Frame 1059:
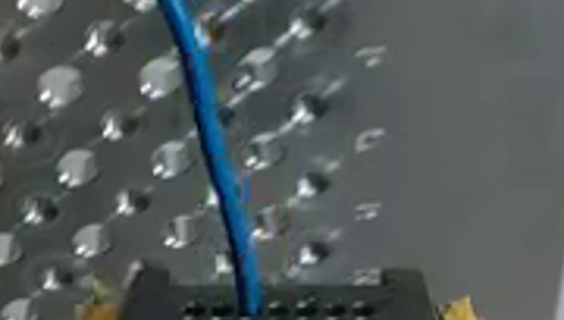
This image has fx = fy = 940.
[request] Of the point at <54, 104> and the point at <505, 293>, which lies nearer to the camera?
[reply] the point at <54, 104>
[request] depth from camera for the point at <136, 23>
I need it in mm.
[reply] 182 millimeters
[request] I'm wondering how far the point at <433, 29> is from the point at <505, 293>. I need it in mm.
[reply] 77 millimeters
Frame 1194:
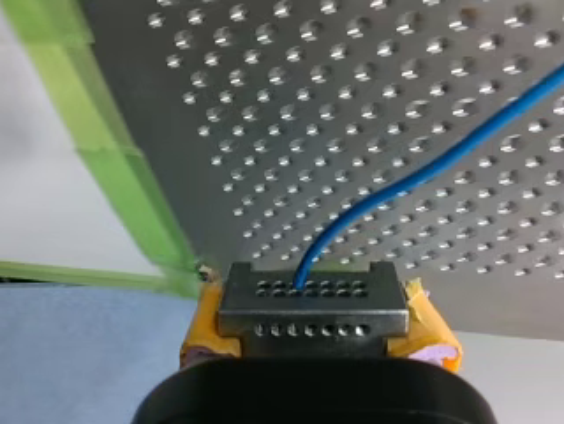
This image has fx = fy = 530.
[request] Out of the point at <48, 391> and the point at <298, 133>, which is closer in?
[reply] the point at <298, 133>
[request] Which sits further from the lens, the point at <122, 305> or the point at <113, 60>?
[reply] the point at <122, 305>
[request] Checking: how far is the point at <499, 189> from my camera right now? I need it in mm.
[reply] 262 millimeters
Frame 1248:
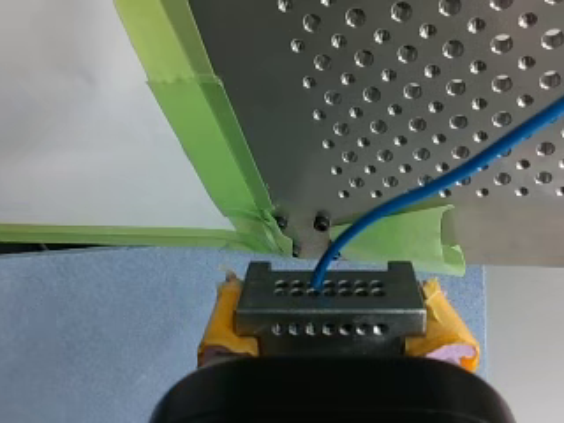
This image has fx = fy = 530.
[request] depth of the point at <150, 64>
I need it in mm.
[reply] 293 millimeters
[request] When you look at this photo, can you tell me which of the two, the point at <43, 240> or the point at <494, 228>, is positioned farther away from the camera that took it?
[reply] the point at <43, 240>
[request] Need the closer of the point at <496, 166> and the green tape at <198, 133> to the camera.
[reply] the point at <496, 166>
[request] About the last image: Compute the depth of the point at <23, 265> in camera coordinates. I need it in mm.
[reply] 489 millimeters
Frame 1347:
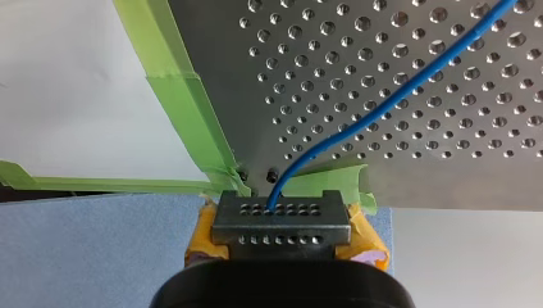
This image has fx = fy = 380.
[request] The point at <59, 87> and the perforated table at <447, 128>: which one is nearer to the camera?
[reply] the perforated table at <447, 128>
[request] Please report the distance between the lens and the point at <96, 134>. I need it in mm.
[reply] 370 millimeters
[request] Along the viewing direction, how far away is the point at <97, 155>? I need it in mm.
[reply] 398 millimeters
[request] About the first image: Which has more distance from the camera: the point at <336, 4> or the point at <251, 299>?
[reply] the point at <336, 4>
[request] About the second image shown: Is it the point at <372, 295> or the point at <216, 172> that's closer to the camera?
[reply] the point at <372, 295>
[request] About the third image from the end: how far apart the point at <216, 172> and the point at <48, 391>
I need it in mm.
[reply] 384 millimeters
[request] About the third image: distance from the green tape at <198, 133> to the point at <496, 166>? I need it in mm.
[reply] 172 millimeters
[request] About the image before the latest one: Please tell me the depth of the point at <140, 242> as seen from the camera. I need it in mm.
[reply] 443 millimeters
